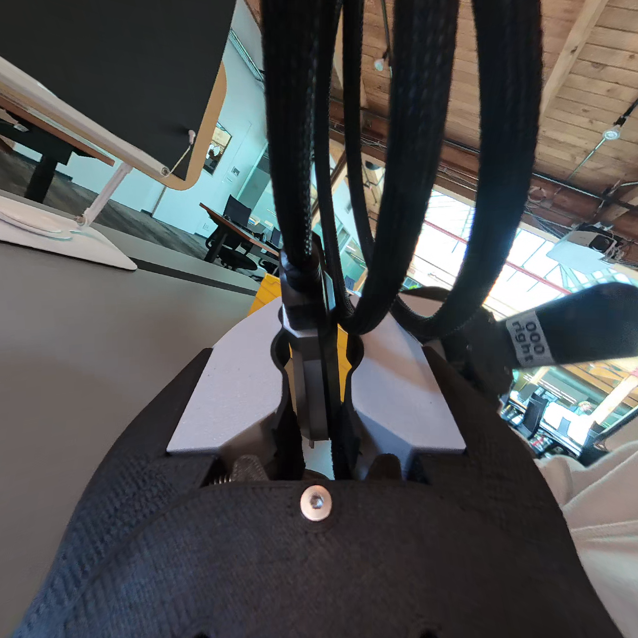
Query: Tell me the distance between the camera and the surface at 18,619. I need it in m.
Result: 0.10
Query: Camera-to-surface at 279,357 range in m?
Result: 0.10
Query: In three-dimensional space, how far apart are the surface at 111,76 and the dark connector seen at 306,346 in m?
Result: 0.47
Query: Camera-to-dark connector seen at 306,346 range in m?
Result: 0.09
